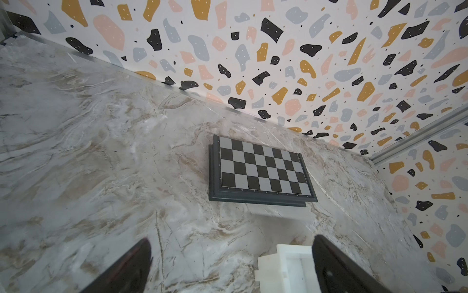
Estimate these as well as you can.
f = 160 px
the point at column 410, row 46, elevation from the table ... 0.30 meters
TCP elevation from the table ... 0.20 meters
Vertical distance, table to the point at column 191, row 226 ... 0.00 meters
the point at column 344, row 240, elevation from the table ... 0.00 meters
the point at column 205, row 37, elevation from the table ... 0.13 meters
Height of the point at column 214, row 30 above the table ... 0.15 meters
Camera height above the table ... 0.30 meters
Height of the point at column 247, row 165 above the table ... 0.04 meters
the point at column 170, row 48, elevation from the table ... 0.07 meters
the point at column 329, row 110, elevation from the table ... 0.09 meters
